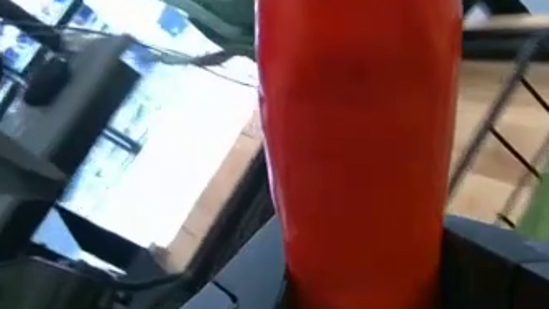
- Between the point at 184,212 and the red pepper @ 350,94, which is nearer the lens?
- The red pepper @ 350,94
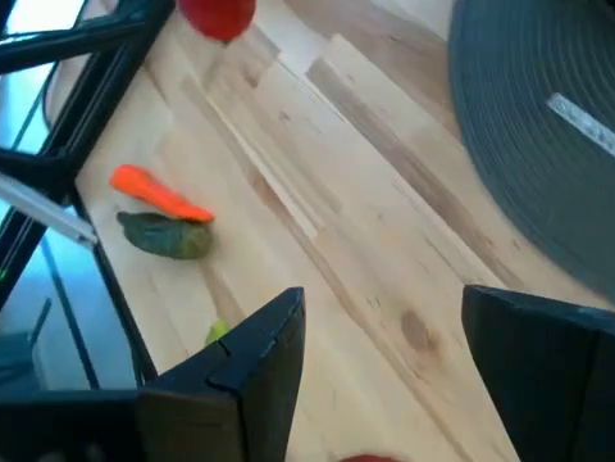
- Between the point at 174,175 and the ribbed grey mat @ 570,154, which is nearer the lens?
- The ribbed grey mat @ 570,154
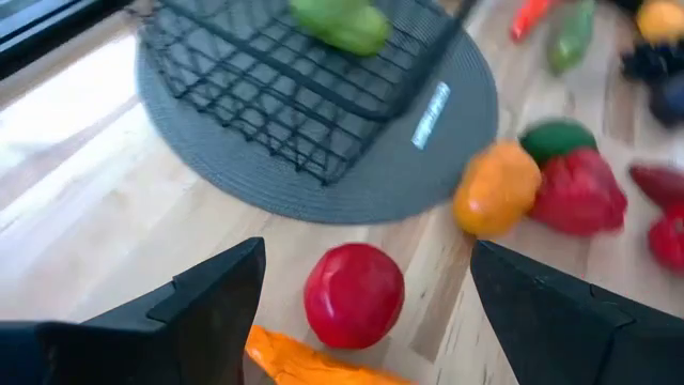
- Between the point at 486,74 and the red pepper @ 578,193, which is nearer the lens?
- The red pepper @ 578,193
